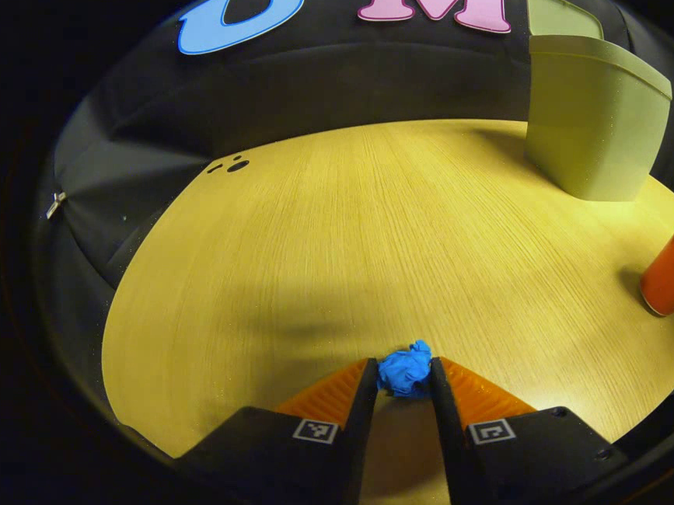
Which of these two is further from the camera: the crumpled paper near <405, 370>, the worktop near <368, 238>?
1. the crumpled paper 2. the worktop
2.

Pixel <528, 235> closer than pixel <474, 190>?
1. Yes 2. No
1.

How far off is pixel <557, 169> from whoever took this picture?
1. 17.6 inches 2. 9.4 inches
2.

Please compare pixel <264, 196> and pixel <208, 374> and say which is nearer to the camera.
1. pixel <264, 196> 2. pixel <208, 374>
2.

Tell me how far into the scene pixel <598, 234> sits, measured from the camera.
1. 3.0 inches 2. 1.4 inches 3. 0.7 inches 4. 6.5 inches
4.

Please estimate how far the worktop near <368, 238> lies from the crumpled paper near <405, 370>.
1. 5.9 inches 2. 1.6 inches 3. 3.1 inches 4. 0.9 inches
1.

